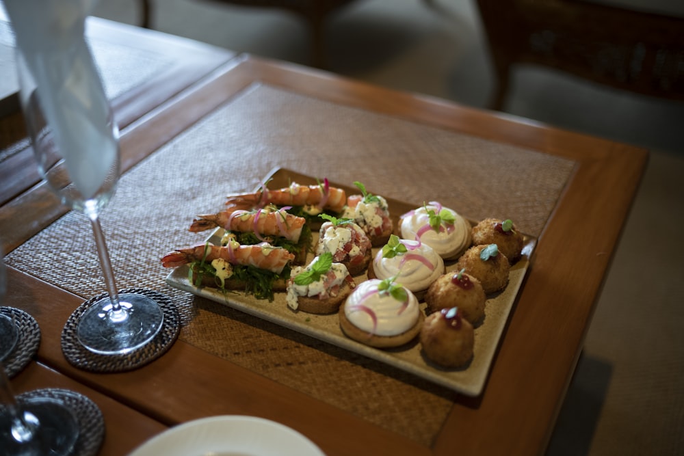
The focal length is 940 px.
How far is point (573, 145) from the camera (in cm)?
89.1
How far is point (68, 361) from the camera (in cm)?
65.4
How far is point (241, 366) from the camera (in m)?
0.654
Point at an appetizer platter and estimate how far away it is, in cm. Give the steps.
Position in the image: (366, 275)
Edges: (164, 256), (509, 313)
Size in pixels = √((509 − 164)² + (313 − 256)²) = 350 px
Real size ≈ 25.6 cm
Distance = focal length × real size ÷ size in pixels = 940 × 25.6 ÷ 350 = 68.8 cm
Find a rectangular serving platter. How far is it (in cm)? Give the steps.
Position in the image: (390, 357)
Edges: (174, 269), (500, 340)
Size in pixels = √((500 − 174)² + (340 − 269)²) = 334 px
Real size ≈ 23.7 cm
Distance = focal length × real size ÷ size in pixels = 940 × 23.7 ÷ 334 = 66.7 cm
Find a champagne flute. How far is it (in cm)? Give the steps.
Position in the image: (81, 171)
Edges: (18, 2), (127, 352)
Size in pixels = √((127 − 18)² + (352 − 2)²) = 367 px
Real size ≈ 23.3 cm
Distance = focal length × real size ÷ size in pixels = 940 × 23.3 ÷ 367 = 59.7 cm
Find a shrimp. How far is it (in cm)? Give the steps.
Position in the image: (232, 255)
Edges: (164, 255), (294, 256)
Size in pixels = √((294 − 164)² + (256 − 255)²) = 130 px
Real size ≈ 9.5 cm
Distance = focal length × real size ÷ size in pixels = 940 × 9.5 ÷ 130 = 68.7 cm
